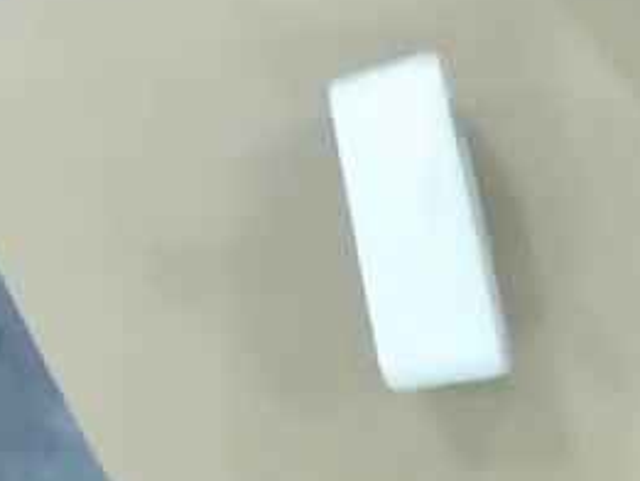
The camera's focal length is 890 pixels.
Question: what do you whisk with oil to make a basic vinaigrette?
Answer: Vinegar

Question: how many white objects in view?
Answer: Just one

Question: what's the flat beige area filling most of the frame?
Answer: It looks like a plain tabletop or similar flat work surface.

Question: Pixel (486, 253) vs pixel (258, 182), which is nearer the lens? Tell me briefly.
Answer: Pixel (486, 253), by the look of it.

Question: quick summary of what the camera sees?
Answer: A blurry view of a white, rectangular block-like object on a plain beige surface, with a bluish-grey patch in the bottom left corner.

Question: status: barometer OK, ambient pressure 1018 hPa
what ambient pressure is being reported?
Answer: 1018 hPa

Question: How far apart are the spot at (415, 224) and pixel (425, 406) in real space, point to point? Tell me briefly.
Answer: Around 10.1 cm, point to point.

